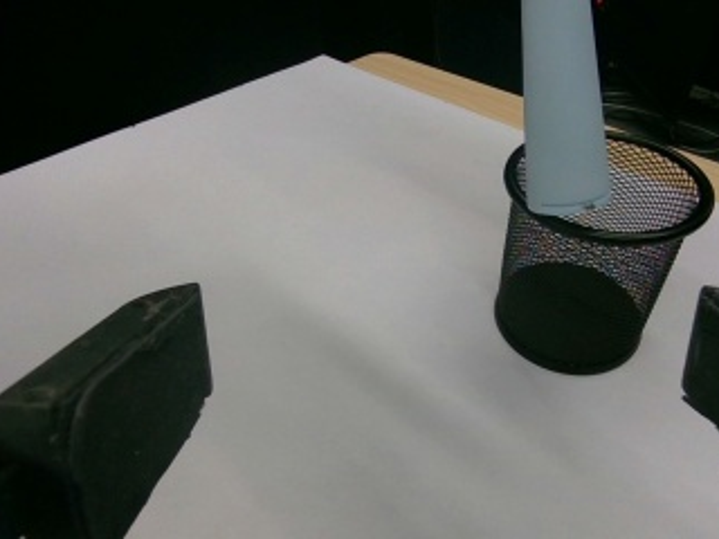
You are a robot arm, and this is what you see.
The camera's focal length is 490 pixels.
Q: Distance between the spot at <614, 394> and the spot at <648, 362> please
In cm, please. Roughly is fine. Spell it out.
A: three centimetres
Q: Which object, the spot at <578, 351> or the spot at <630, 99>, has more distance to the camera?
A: the spot at <630, 99>
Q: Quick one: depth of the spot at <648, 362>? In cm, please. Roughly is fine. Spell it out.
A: twenty-five centimetres
